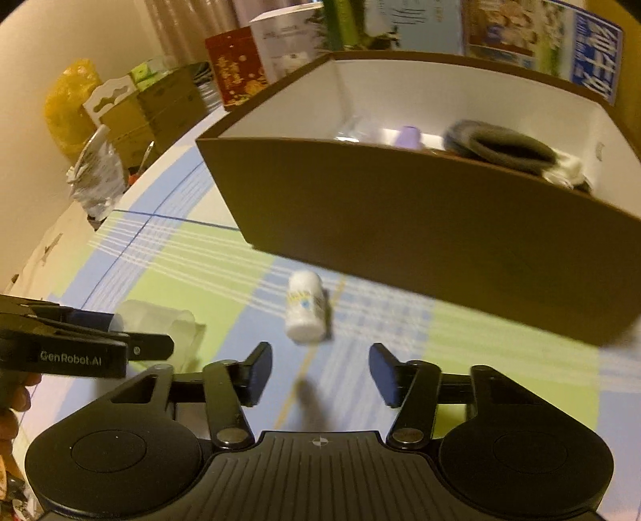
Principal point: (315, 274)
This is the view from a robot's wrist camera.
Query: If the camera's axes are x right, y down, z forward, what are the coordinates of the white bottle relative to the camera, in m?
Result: -0.009, 0.033, 0.198
